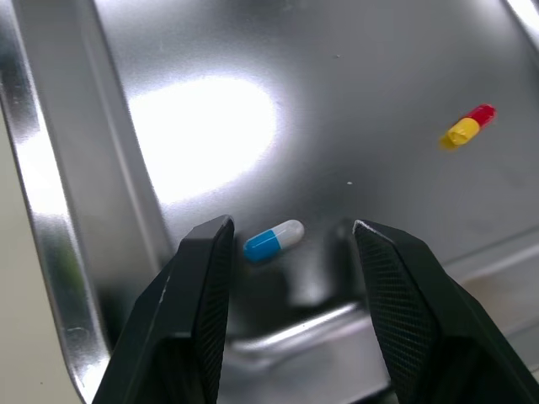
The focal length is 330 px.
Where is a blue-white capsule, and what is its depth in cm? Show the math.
Location: (261, 247)
Opposite edges: (244, 255), (303, 226)
Span in pixels = √((303 − 244)² + (255 − 226)²) = 66 px
Real span ≈ 2.3 cm
Distance = focal length × real span ÷ span in pixels = 330 × 2.3 ÷ 66 = 11.5 cm
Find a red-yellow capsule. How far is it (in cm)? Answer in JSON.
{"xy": [468, 126], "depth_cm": 12.5}
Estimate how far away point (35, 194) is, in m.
0.093
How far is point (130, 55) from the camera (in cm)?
12.4
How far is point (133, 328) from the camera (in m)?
0.068
